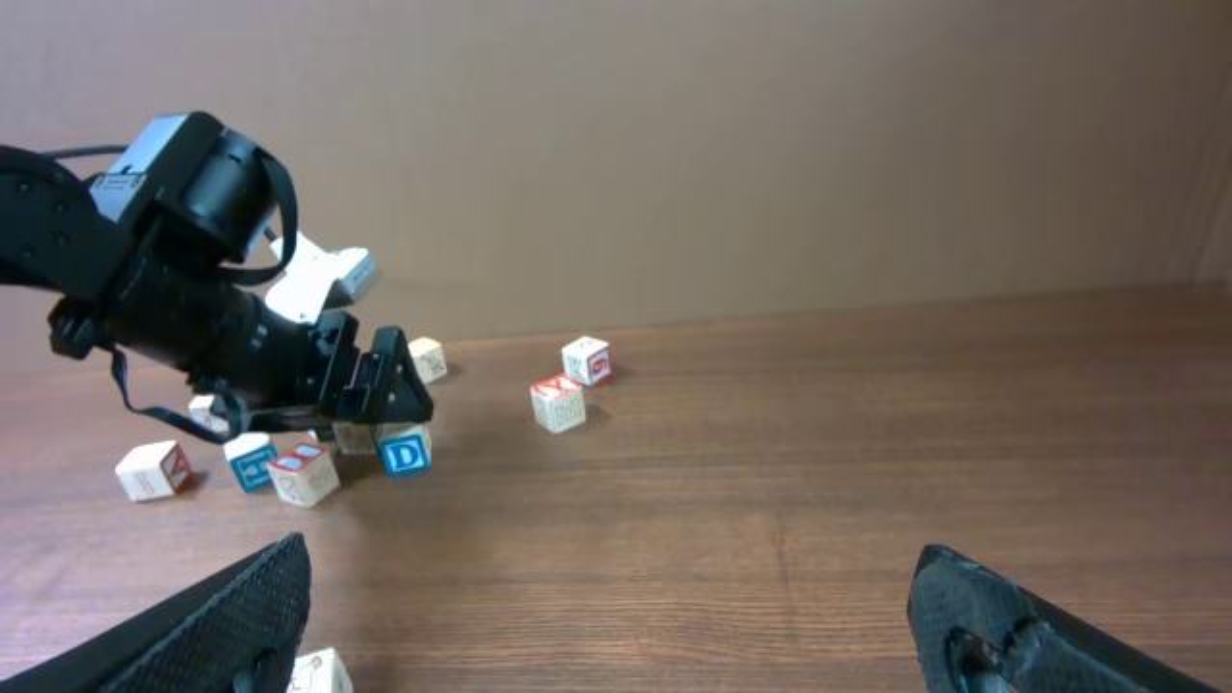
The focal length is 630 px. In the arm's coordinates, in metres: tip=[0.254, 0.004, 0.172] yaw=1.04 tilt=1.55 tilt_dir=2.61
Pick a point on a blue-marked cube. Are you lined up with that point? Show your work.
Blue-marked cube: at (251, 451)
Spot straight below the gripper: below the picture
Error right in the picture ≈ -0.273 m
Error up in the picture ≈ 0.292 m
Picture right, in the arm's axes = (cos(yaw), sin(yaw)) = (cos(1.04), sin(1.04)) = (0.506, 0.862)
Picture up, in the arm's axes = (-sin(yaw), cos(yaw)) = (-0.862, 0.506)
Move = error right × picture right + error up × picture up = -0.273 × (0.506, 0.862) + 0.292 × (-0.862, 0.506) = (-0.390, -0.088) m
Goal = tip + move = (0.254, 0.004) + (-0.390, -0.088) = (-0.136, -0.084) m
Length of the move = √((-0.390)² + (-0.088)²) = 0.400 m
Lined up (within 0.02 m)? 0.400 ≥ 0.02, so no
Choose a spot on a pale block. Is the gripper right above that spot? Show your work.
Pale block: at (559, 401)
Spot straight below the gripper: below the picture
Error right in the picture ≈ -0.056 m
Error up in the picture ≈ 0.330 m
Picture right, in the arm's axes = (cos(yaw), sin(yaw)) = (cos(1.04), sin(1.04)) = (0.506, 0.862)
Picture up, in the arm's axes = (-sin(yaw), cos(yaw)) = (-0.862, 0.506)
Move = error right × picture right + error up × picture up = -0.056 × (0.506, 0.862) + 0.330 × (-0.862, 0.506) = (-0.313, 0.119) m
Goal = tip + move = (0.254, 0.004) + (-0.313, 0.119) = (-0.059, 0.123) m
Length of the move = √((-0.313)² + 0.119²) = 0.335 m
Lined up (within 0.02 m)? 0.335 ≥ 0.02, so no
